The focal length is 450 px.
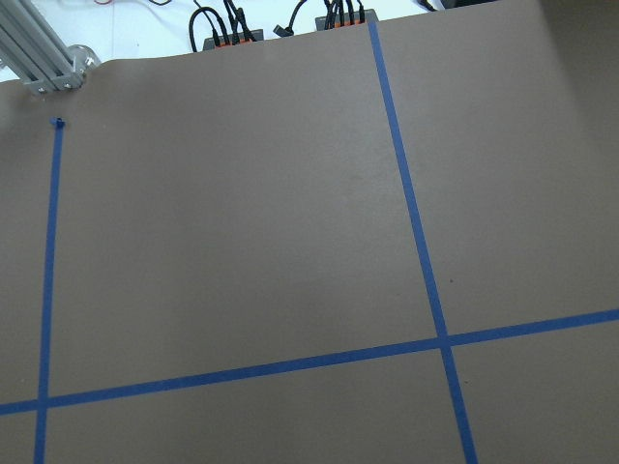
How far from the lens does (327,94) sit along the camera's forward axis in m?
0.536

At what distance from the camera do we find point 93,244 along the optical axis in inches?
19.33

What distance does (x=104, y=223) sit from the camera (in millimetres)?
499

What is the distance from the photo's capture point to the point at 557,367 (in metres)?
0.412

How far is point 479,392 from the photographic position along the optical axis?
0.410 m

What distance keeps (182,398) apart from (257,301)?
0.116 metres

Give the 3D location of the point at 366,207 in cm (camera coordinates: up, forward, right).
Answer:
(2.5, 48.2, 6.0)

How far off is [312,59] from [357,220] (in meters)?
0.222

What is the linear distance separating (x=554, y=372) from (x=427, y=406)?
12.2 centimetres

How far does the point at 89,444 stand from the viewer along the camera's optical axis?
41.9cm

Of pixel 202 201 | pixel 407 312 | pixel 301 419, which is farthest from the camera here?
pixel 202 201

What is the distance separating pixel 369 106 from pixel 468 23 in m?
0.173

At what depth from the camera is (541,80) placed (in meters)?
0.521

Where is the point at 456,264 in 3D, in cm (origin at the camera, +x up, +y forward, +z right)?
(-3.4, 45.3, 14.7)

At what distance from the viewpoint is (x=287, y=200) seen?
49.2cm

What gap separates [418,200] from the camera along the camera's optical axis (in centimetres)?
48.1

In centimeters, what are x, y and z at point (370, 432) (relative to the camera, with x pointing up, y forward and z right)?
(-18.3, 40.5, 5.5)

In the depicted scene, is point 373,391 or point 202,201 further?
point 202,201

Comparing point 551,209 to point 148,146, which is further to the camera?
point 148,146

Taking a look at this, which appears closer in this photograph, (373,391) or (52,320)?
(373,391)

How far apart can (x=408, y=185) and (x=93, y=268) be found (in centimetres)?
35.3

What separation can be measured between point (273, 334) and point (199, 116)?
277mm

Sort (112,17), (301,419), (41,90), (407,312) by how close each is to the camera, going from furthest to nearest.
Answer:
(112,17)
(41,90)
(407,312)
(301,419)
